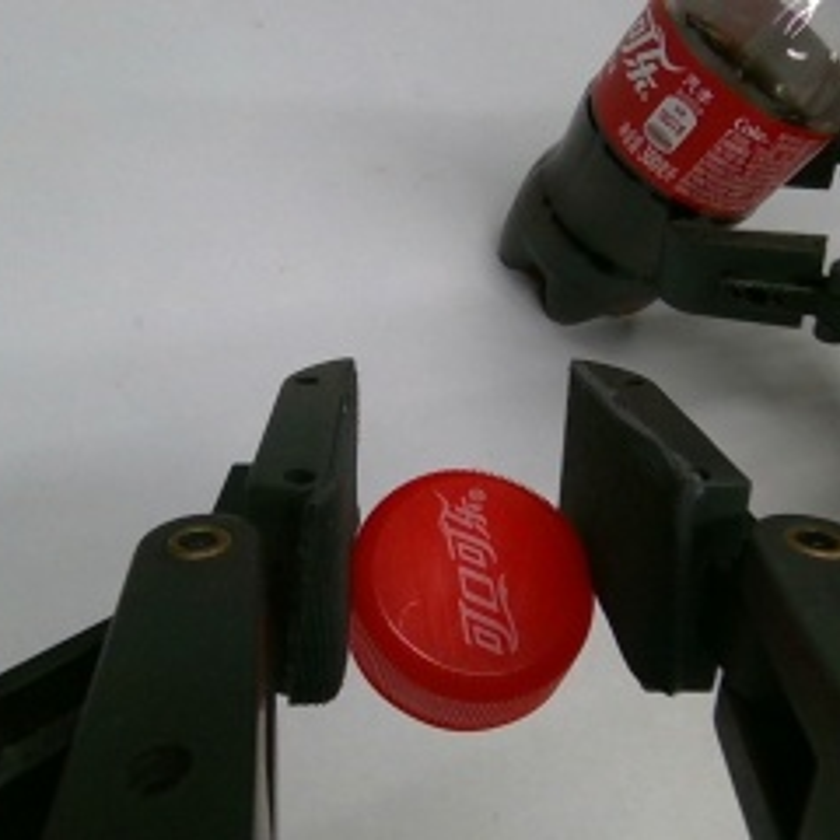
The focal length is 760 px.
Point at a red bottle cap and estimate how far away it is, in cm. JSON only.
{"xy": [470, 593], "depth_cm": 8.7}
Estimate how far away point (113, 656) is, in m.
0.059
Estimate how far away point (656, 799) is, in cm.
19.8
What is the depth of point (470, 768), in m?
0.183
